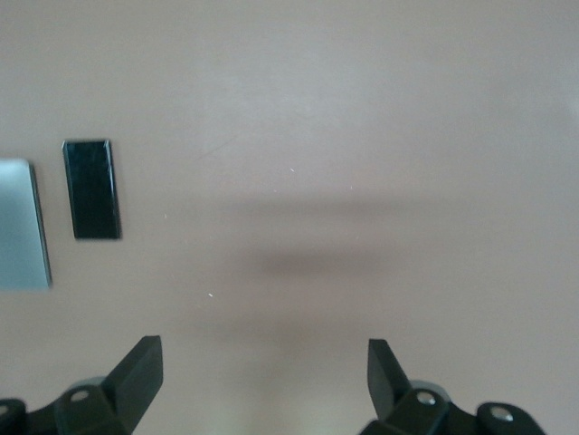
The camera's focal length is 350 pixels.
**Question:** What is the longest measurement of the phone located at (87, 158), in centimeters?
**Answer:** I make the phone located at (87, 158) about 15.6 cm.

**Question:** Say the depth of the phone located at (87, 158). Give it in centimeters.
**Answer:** Somewhere near 54.1 cm.

